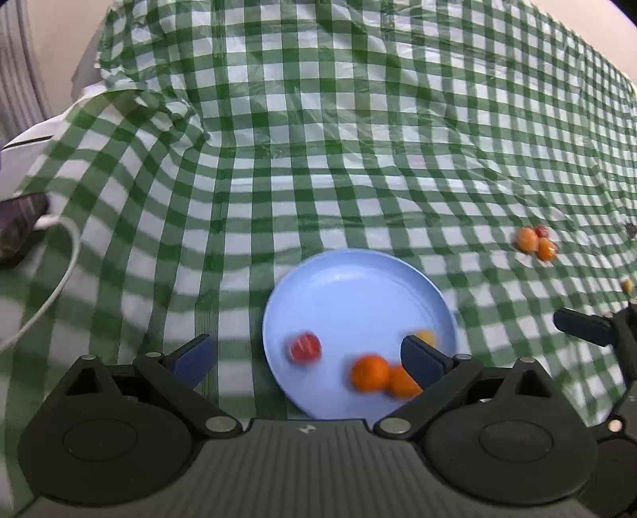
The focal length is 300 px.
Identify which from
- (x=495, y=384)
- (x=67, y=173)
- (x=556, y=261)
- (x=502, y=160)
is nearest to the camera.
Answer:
(x=495, y=384)

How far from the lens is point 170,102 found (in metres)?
0.370

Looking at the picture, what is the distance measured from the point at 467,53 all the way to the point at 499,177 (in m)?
0.272

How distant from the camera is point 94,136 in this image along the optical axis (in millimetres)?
260

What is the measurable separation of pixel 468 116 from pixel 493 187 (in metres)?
0.155

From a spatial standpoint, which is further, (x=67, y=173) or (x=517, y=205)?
(x=517, y=205)

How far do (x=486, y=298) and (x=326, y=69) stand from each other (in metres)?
0.445

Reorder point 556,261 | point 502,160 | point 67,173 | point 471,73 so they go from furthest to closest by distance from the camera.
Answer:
point 502,160, point 471,73, point 556,261, point 67,173

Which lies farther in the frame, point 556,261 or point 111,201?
point 556,261

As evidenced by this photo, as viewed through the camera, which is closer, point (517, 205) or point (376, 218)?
point (376, 218)

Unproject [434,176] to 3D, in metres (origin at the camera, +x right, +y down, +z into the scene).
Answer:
(0.225, -0.160, 0.484)

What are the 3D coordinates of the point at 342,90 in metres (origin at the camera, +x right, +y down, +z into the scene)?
(0.058, -0.310, 0.457)

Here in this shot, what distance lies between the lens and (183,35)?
0.351 meters

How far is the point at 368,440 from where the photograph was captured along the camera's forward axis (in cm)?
5.5

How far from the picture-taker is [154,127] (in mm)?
345

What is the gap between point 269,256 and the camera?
1.177 ft

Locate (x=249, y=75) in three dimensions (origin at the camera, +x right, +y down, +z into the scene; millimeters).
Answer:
(-103, -322, 420)

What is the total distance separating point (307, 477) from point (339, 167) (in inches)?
19.07

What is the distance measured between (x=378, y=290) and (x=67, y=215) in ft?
1.101

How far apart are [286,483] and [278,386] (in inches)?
9.11

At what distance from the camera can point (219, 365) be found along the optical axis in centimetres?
26.6

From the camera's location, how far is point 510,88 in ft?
1.514

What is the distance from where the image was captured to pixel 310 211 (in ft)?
1.350
